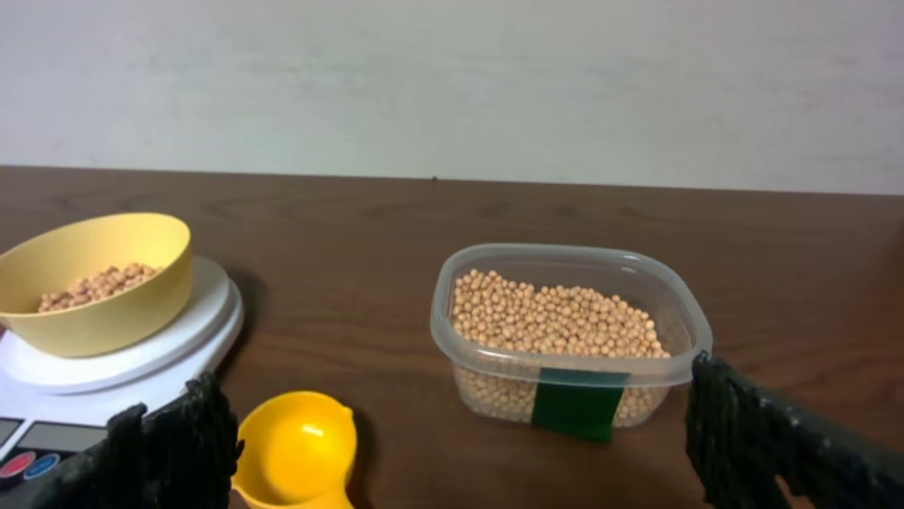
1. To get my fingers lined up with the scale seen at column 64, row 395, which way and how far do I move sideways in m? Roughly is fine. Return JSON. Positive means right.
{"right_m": -0.24}
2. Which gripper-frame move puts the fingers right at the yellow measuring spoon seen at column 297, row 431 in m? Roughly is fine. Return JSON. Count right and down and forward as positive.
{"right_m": -0.08, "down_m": 0.13, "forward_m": 0.12}
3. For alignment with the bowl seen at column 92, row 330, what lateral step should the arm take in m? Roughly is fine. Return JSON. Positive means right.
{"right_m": -0.21}
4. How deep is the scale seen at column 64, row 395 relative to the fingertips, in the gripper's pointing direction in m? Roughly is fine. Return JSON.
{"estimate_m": 0.14}
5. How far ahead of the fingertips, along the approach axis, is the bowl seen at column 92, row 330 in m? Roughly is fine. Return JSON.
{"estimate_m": 0.15}
